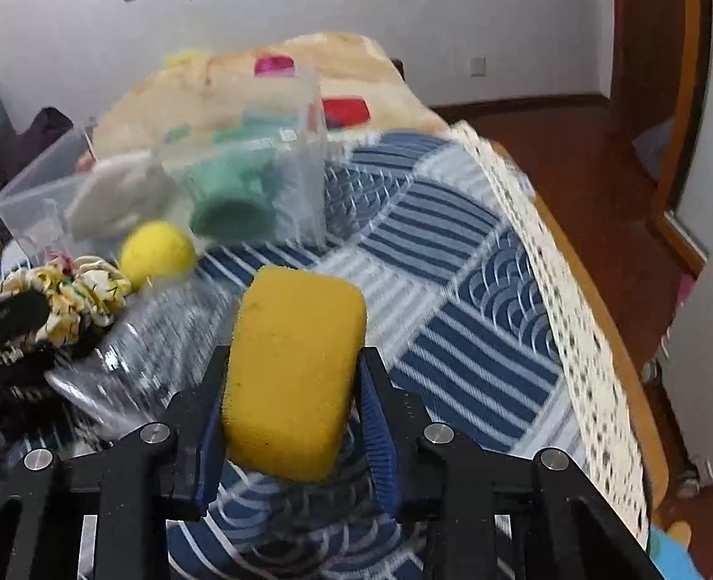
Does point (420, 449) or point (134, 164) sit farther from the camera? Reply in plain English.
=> Of point (420, 449) and point (134, 164), the one with the larger depth is point (134, 164).
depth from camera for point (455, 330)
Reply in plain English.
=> The image puts point (455, 330) at a depth of 183 mm.
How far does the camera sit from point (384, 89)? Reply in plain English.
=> From the look of it, point (384, 89) is 667 mm from the camera.
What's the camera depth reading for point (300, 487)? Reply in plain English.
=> In this image, the depth of point (300, 487) is roughly 138 mm.
